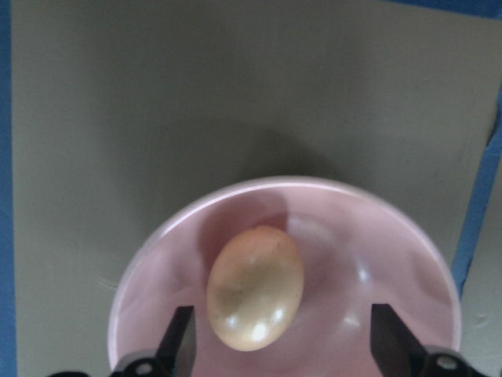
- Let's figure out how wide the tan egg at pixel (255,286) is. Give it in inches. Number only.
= 1.7
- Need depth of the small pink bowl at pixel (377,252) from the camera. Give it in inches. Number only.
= 6.3
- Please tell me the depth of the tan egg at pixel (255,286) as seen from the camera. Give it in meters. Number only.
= 0.154
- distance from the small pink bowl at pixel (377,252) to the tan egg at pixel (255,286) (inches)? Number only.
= 2.2
